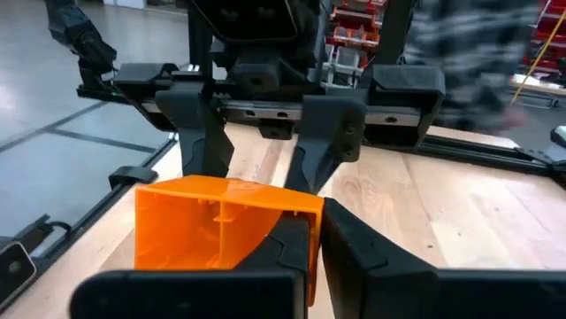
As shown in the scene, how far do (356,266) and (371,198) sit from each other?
0.401m

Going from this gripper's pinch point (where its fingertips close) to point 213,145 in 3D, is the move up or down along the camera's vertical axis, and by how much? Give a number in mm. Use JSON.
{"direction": "up", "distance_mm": 28}

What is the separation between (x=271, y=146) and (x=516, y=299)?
513mm

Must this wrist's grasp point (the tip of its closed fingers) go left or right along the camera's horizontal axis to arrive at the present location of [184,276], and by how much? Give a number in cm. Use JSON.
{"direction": "left", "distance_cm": 2.3}

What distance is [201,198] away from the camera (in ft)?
0.312

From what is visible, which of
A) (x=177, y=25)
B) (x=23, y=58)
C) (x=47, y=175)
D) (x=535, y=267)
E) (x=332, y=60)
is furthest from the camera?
(x=177, y=25)

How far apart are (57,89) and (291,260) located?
3.427m

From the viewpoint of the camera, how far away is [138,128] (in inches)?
87.71

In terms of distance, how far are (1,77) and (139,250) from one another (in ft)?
12.537

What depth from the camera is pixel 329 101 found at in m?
0.135

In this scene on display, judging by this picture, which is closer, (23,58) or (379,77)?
(379,77)

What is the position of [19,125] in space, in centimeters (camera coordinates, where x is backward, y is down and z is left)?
(-204.8, -26.0, 190.7)

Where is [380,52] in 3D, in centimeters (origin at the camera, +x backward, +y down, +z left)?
(-50.9, -19.3, -17.1)

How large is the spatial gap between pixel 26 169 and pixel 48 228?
185.0 centimetres

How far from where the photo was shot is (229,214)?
0.322 ft

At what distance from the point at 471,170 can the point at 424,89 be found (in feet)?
1.734

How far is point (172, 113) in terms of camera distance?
15.8 cm

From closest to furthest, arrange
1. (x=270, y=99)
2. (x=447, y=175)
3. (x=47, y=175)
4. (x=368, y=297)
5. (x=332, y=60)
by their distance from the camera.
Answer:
(x=368, y=297)
(x=270, y=99)
(x=447, y=175)
(x=47, y=175)
(x=332, y=60)

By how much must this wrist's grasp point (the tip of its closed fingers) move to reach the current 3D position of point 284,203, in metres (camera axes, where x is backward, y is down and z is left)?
(0.017, -0.005, 0.011)

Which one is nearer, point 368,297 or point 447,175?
point 368,297

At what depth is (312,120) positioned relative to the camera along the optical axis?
5.50 inches

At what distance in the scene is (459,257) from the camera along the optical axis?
1.172ft

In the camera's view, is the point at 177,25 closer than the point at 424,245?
No

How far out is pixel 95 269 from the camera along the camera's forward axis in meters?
0.281

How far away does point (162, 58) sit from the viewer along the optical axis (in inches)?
129.00

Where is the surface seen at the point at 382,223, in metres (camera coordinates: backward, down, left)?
(-0.395, 0.086, -0.135)

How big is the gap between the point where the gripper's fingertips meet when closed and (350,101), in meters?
0.056
